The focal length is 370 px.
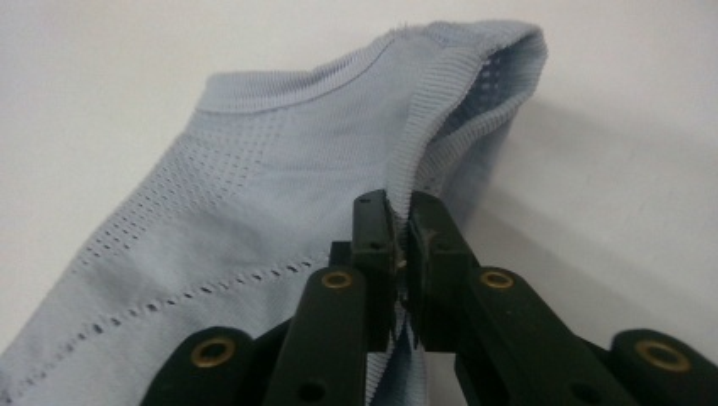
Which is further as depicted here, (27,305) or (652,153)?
(27,305)

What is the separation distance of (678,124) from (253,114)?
6.54 inches

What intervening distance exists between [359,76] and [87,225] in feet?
0.46

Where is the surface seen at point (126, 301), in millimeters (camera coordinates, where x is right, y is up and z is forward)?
(-87, -37, 137)

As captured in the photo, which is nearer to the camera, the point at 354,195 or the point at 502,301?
the point at 502,301

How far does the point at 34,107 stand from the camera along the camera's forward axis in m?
0.20

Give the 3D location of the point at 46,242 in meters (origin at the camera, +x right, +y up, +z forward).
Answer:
(-0.144, -0.019, 0.168)

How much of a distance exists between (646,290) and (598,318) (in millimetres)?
17

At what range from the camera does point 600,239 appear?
0.398 feet

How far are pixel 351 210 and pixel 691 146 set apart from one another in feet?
0.39

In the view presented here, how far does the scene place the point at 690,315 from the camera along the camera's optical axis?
0.11 metres

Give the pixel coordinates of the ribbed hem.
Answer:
(429, 127)

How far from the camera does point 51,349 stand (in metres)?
0.14

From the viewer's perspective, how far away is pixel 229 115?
0.557 feet

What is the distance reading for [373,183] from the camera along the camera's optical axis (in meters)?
0.13

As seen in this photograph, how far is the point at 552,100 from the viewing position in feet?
0.47

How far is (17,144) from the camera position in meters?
0.20

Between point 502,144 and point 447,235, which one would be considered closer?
point 447,235
